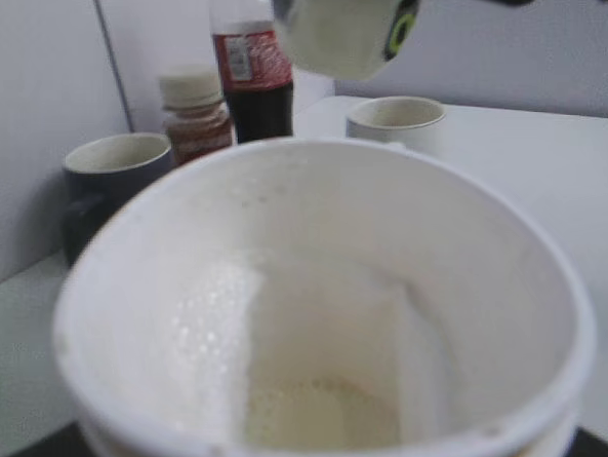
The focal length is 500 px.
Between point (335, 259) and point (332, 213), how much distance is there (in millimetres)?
10

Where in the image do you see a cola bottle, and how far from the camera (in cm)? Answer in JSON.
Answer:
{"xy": [252, 80], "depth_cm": 40.3}

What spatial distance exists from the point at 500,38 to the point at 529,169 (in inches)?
10.04

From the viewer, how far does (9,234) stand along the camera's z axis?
38.6 centimetres

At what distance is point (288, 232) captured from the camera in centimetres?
10.5

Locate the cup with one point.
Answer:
(319, 290)

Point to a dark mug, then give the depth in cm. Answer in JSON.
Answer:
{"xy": [113, 178], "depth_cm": 34.5}

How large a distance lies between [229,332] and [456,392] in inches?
1.72

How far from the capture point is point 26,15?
1.194 ft

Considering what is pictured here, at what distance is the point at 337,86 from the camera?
80.6cm

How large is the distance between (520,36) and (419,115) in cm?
30.8

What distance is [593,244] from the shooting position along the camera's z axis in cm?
37.4

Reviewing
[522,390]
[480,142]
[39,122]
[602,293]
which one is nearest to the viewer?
[522,390]

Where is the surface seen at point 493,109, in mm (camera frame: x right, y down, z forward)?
(254, -160, 673)

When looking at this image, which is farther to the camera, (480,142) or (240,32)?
(480,142)

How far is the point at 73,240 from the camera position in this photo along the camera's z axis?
34.3 cm

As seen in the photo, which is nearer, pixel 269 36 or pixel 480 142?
pixel 269 36

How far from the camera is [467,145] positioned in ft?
1.864

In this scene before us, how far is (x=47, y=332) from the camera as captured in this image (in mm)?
335

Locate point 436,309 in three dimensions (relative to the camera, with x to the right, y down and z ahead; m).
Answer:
(0.026, 0.016, 0.099)
